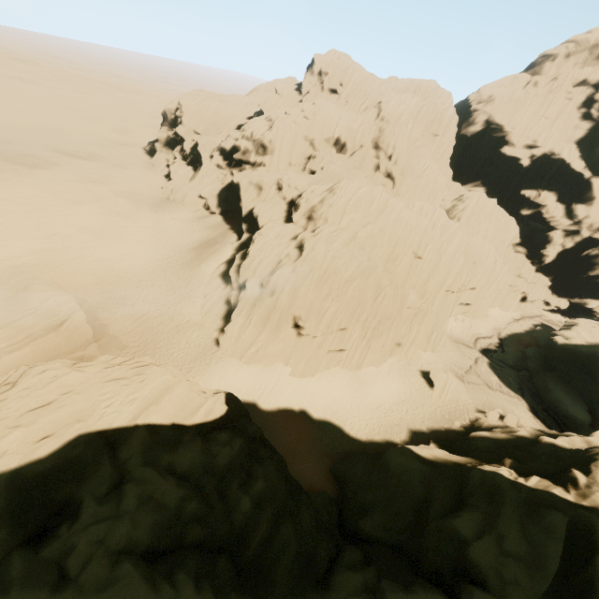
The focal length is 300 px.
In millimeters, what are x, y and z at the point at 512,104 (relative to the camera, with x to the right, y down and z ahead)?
(37235, -34126, 52375)

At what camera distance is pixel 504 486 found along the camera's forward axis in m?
18.7

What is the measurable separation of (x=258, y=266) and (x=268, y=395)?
12876 mm

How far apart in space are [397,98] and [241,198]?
29302mm

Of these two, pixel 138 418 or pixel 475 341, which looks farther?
pixel 475 341

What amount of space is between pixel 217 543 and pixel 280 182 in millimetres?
39310

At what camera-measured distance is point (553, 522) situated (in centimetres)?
1652

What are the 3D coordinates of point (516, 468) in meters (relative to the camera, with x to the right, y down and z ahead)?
(14.91, 11.62, 20.61)

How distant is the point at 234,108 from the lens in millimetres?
64062

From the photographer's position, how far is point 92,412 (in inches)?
438

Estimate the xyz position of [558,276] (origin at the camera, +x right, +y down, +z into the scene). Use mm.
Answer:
(44769, -3967, 51812)

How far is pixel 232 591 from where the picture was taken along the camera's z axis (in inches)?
366

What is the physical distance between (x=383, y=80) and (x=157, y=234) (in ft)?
166

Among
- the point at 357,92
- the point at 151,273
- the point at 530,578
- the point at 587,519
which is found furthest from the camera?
the point at 357,92

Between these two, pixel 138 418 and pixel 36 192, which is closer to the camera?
pixel 138 418

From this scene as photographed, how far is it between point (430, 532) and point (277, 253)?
25267mm

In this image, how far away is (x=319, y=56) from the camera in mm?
52938

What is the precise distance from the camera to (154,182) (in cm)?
5716

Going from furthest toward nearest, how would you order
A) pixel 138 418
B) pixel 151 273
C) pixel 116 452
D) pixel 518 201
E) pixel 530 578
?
pixel 518 201 → pixel 151 273 → pixel 530 578 → pixel 138 418 → pixel 116 452

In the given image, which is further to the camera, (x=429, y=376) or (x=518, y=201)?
(x=518, y=201)

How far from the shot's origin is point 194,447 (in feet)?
39.6

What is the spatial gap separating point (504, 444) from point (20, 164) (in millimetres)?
66184

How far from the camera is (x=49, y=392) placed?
11.2 meters
